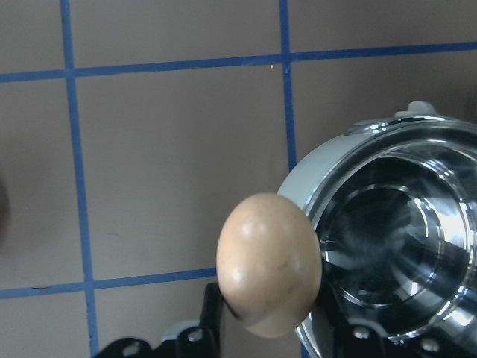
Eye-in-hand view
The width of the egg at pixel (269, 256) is 4 cm.
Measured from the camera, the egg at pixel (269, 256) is 14 cm away.
